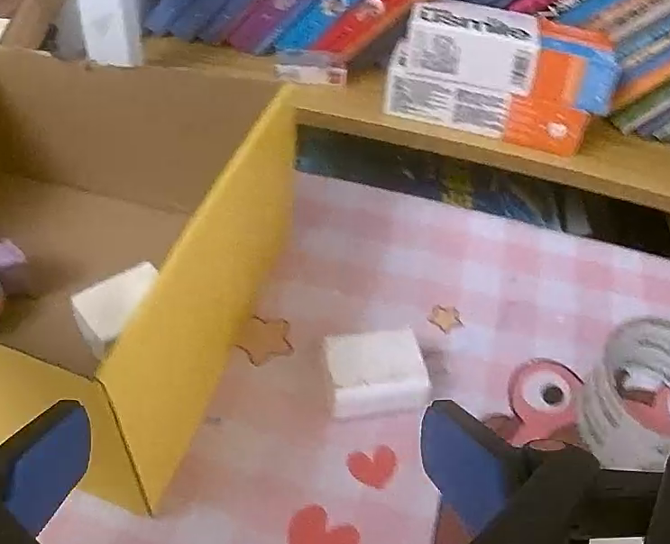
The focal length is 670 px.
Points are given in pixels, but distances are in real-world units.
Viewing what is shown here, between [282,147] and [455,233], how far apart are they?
149 mm

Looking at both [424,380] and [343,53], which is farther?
[343,53]

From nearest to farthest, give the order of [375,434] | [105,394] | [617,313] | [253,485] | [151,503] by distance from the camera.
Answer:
[105,394], [151,503], [253,485], [375,434], [617,313]

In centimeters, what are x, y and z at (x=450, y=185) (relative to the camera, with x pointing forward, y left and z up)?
(58.1, -10.2, 7.4)

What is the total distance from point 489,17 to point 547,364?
23.5cm

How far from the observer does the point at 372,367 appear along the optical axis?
34.2 cm

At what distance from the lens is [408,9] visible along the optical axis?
453mm

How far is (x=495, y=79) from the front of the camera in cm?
43.6

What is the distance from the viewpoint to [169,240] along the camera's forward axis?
435 millimetres

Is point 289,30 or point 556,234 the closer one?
point 556,234

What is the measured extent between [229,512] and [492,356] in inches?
6.89

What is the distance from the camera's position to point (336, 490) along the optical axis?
1.053 feet

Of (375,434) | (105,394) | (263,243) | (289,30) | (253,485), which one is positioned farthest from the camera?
(289,30)

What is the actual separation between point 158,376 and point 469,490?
18.1 cm

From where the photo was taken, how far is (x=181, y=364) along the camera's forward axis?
292 millimetres

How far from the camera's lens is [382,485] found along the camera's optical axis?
0.325 meters

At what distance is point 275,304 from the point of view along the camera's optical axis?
0.402 metres

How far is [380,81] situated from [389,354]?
249 millimetres

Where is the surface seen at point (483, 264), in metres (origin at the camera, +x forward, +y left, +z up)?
(0.438, -0.098, 0.005)

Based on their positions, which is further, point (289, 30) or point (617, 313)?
point (289, 30)

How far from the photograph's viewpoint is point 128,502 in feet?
0.966

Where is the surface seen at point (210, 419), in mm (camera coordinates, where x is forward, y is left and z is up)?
(344, 64, -78)

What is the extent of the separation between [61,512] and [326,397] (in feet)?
0.491
